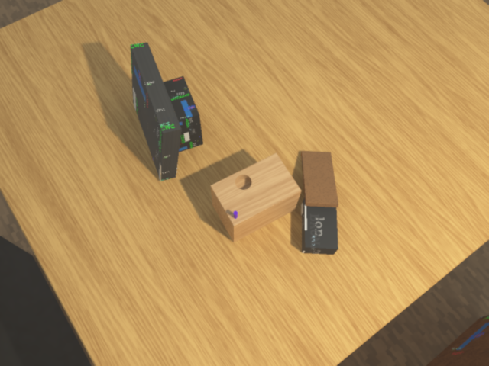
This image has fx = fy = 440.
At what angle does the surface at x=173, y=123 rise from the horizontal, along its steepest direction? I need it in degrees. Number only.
10
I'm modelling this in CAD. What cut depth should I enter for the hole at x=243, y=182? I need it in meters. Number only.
0.014
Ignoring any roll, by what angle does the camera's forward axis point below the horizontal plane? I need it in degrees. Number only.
66
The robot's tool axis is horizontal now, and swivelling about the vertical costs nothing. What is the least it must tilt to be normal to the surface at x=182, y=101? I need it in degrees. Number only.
90
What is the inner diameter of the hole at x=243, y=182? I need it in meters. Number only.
0.023
